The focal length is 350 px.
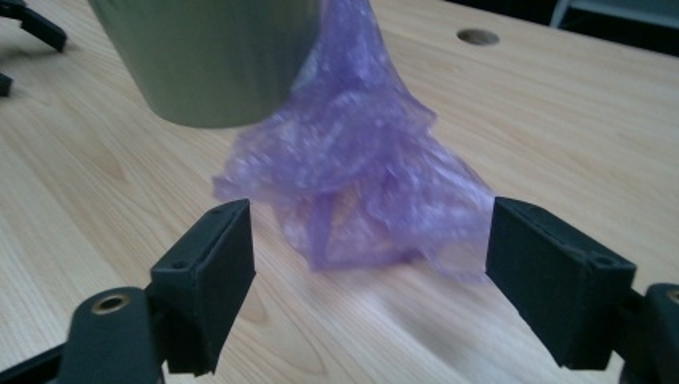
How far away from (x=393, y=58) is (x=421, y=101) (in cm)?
8.7

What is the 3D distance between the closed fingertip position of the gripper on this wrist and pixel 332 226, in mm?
99

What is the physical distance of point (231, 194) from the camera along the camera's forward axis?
0.23 m

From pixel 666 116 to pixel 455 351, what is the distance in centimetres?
29.9

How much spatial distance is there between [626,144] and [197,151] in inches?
13.22

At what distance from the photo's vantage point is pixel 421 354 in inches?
6.49

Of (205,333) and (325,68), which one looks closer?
(205,333)

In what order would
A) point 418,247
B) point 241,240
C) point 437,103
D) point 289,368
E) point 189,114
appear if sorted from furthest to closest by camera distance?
point 437,103
point 189,114
point 418,247
point 289,368
point 241,240

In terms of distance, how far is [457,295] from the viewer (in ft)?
0.61

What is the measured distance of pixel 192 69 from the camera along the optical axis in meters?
0.24

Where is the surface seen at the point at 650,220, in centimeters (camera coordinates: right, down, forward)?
(19.9, 1.8, 22.1)

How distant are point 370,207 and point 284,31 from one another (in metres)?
0.15

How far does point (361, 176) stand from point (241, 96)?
0.419 feet

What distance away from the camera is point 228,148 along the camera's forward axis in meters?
0.27

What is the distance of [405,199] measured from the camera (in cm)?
20.9

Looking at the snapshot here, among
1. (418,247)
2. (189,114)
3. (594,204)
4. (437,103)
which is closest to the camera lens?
(418,247)

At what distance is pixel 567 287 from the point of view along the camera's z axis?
0.228ft

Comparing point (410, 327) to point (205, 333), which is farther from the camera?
point (410, 327)

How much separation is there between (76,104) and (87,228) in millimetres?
158

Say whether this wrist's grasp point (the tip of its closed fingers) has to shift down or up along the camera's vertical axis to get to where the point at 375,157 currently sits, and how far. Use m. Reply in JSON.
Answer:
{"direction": "up", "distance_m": 0.028}

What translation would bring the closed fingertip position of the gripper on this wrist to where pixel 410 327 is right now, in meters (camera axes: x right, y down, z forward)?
(0.027, 0.061, 0.061)

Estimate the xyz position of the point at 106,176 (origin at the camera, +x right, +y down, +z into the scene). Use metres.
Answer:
(-0.165, -0.011, 0.246)

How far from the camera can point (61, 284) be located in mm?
187

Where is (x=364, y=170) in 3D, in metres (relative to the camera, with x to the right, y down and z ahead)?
(0.016, -0.013, 0.214)

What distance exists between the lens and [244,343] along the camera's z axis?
0.17 metres

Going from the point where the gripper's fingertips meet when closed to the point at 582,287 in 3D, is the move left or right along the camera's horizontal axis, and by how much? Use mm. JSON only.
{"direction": "right", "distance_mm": 38}

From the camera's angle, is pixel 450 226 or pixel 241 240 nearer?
pixel 241 240
